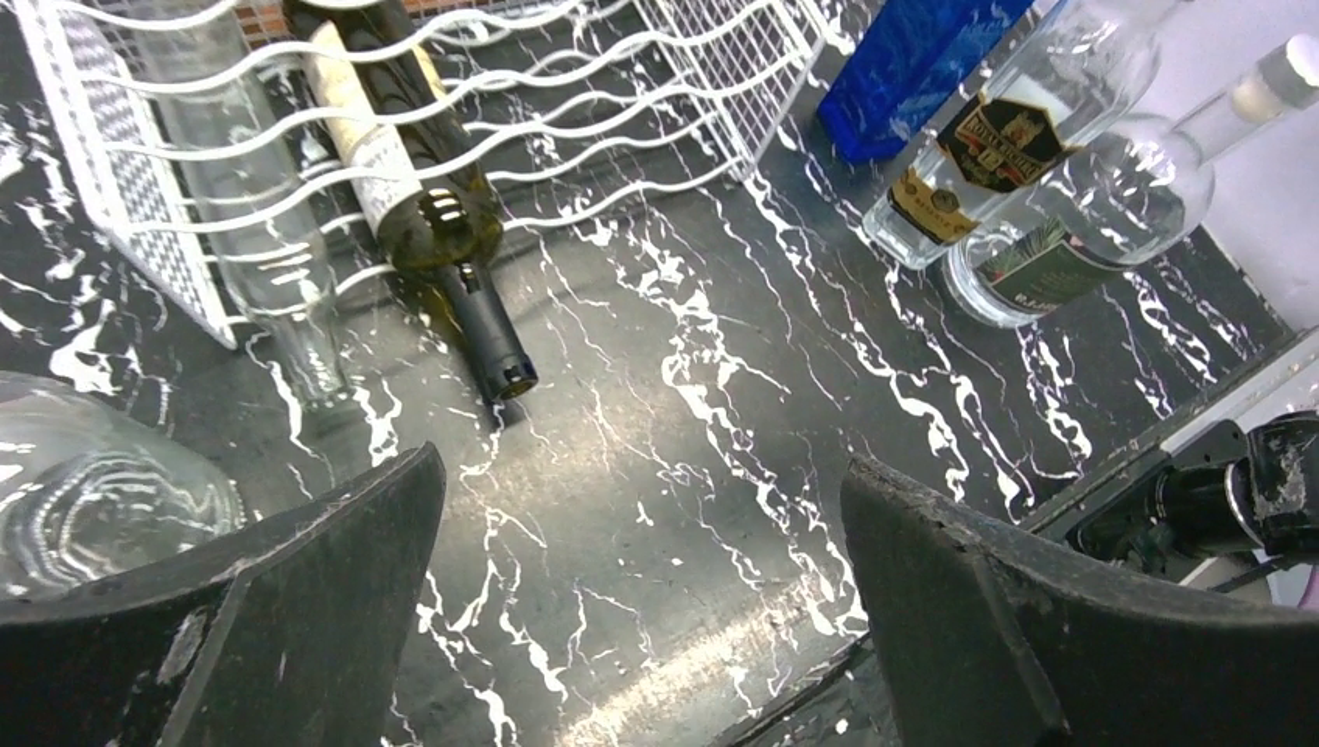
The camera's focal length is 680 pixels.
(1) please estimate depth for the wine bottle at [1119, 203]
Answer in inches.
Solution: 15.8
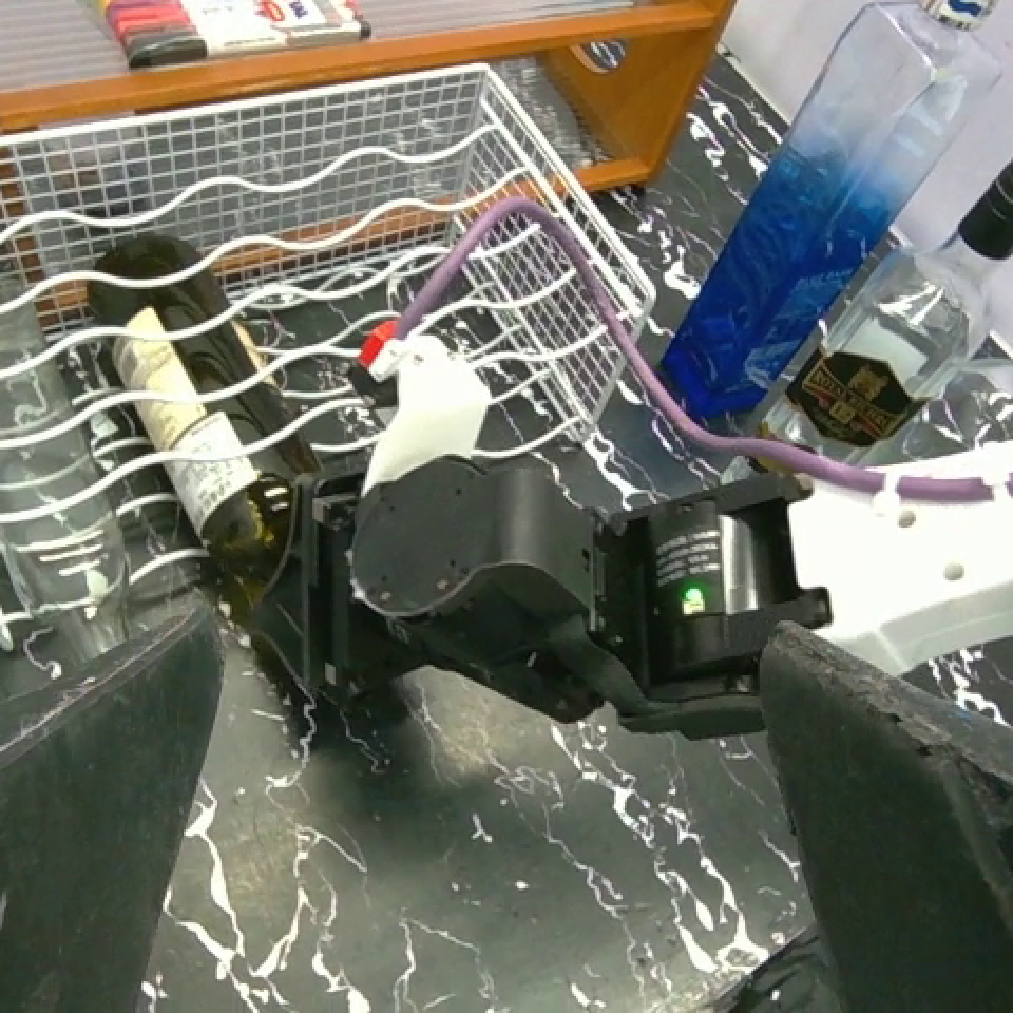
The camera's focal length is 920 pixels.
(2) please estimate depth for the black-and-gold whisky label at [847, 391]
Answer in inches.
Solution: 20.0
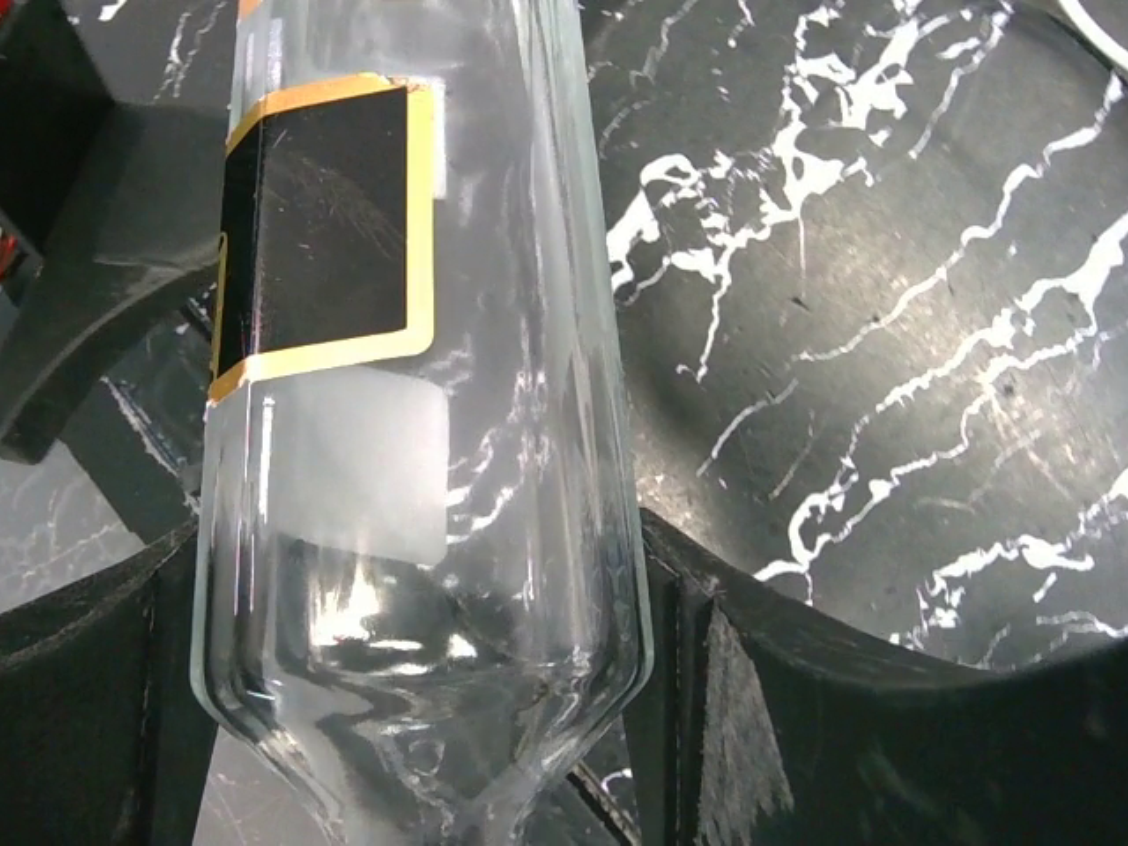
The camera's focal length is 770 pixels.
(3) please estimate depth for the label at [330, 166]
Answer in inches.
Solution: 4.8
